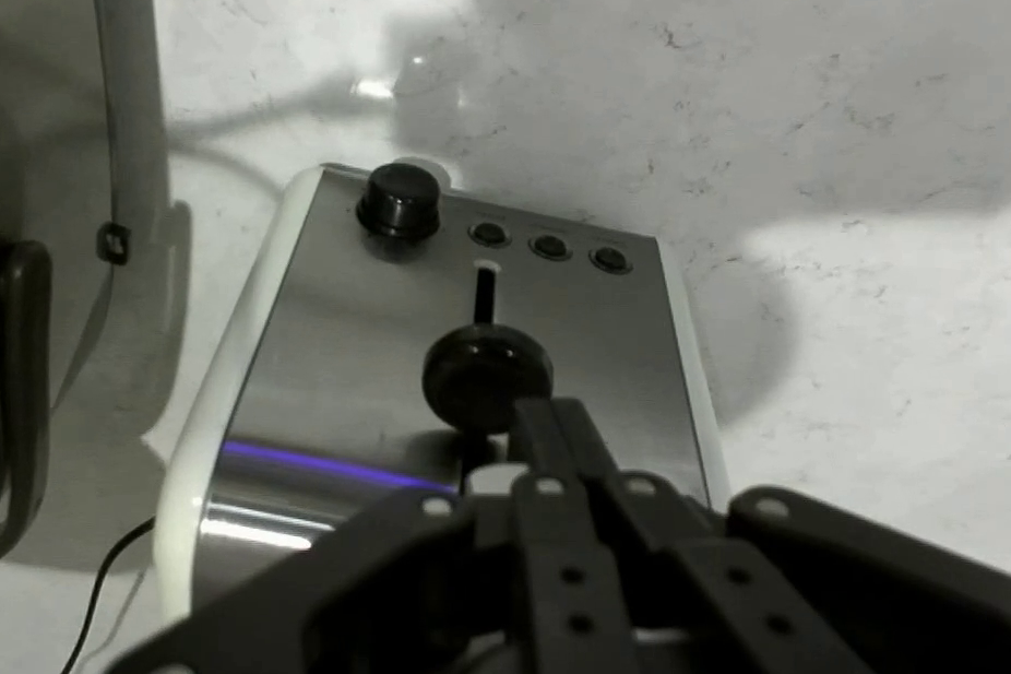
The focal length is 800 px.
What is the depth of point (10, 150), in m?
0.22
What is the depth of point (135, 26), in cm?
29.2
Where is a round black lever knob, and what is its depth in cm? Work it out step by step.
Pixel: (487, 367)
Edges: (423, 379), (551, 379)
Size in pixels = 551 - 423 = 128 px
True size ≈ 3.1 cm
Distance = focal length * true size / size in pixels = 800 * 3.1 / 128 = 19.4 cm
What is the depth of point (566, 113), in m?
0.30
